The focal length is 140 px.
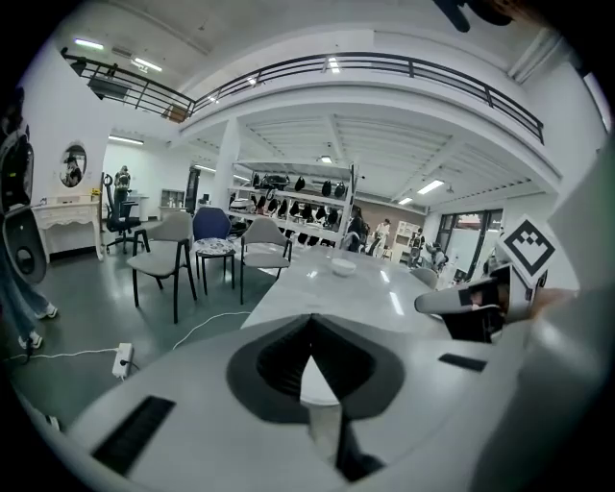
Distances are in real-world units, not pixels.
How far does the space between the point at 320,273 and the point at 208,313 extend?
3.723ft

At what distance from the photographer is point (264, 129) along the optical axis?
8.510ft

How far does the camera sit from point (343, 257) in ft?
2.941

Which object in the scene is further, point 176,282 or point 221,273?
point 221,273

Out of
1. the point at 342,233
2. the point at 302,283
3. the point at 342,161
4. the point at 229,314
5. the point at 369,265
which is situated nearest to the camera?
the point at 302,283

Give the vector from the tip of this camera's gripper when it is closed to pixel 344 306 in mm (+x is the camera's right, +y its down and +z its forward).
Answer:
(87, 107, 251)

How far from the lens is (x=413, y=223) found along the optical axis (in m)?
4.126

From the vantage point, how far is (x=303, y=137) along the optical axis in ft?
9.125

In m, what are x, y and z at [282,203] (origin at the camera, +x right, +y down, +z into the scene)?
(-0.468, -0.752, 2.485)

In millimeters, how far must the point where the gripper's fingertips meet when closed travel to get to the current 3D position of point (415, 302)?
151

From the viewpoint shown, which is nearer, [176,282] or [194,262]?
[176,282]

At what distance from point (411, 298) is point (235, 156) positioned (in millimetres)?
2861

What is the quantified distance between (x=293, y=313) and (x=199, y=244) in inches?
57.78

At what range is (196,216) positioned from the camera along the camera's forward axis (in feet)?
4.368

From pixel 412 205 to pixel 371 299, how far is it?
5.135m

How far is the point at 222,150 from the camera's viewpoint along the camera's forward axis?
75.75 inches

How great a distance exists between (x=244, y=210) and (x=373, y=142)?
107.24 inches

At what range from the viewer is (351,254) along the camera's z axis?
3.334ft

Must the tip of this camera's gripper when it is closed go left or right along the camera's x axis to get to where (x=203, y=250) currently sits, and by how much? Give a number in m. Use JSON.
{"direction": "left", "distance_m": 1.023}

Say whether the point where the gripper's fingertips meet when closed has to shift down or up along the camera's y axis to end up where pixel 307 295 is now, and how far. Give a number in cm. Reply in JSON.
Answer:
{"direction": "down", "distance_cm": 8.4}

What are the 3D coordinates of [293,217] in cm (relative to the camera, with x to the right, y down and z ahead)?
(-25.5, -47.9, 244.0)

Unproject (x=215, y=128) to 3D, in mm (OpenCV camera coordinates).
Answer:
(-1891, -2399, 2169)

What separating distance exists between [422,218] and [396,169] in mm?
2036

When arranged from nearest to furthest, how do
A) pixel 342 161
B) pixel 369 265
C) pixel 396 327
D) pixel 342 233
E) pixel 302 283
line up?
pixel 396 327
pixel 302 283
pixel 369 265
pixel 342 233
pixel 342 161

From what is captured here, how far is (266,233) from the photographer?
152.2 cm

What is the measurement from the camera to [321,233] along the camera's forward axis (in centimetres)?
172.2
